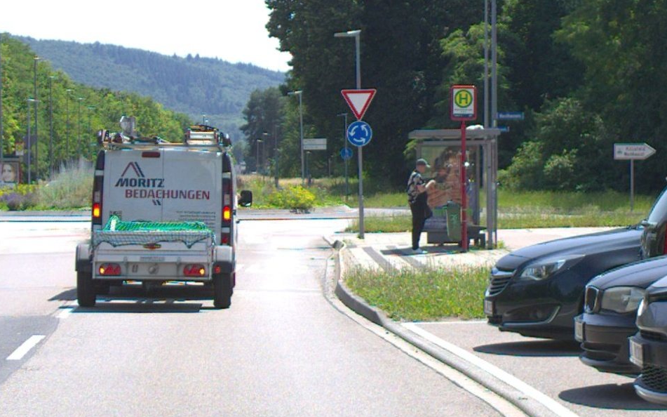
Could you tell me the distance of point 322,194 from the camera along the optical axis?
79.5 metres

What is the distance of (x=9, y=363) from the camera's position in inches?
783

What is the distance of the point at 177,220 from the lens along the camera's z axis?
30.3 meters

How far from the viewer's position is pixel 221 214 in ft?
99.7

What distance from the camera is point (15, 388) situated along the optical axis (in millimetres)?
17513

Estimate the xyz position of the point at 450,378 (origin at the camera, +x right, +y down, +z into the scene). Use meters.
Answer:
(0.89, 1.28, 18.39)

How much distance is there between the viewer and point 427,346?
21.9 meters

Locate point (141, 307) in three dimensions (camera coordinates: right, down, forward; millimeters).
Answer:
(-2336, 1190, 29204)

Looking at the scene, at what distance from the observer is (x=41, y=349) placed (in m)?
21.5

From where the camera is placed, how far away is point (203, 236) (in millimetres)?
26801

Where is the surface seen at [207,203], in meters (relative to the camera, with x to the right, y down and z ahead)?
(-1.59, -0.06, 30.35)

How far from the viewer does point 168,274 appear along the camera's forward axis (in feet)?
88.2
